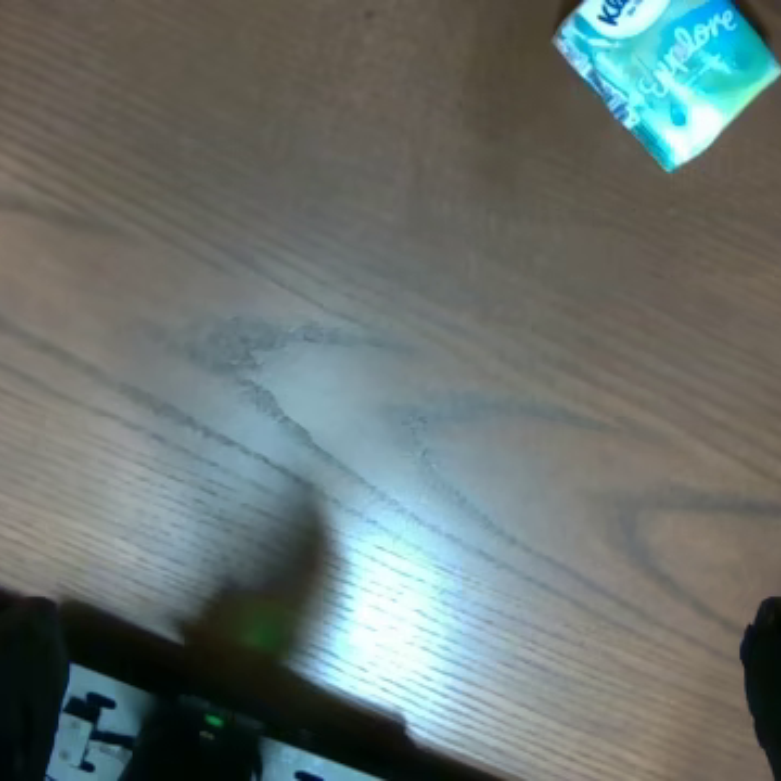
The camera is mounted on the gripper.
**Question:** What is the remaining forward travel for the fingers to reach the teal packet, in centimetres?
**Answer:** 22.6 cm.

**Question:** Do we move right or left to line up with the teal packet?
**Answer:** Right.

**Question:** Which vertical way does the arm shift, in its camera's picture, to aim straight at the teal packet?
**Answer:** Up.

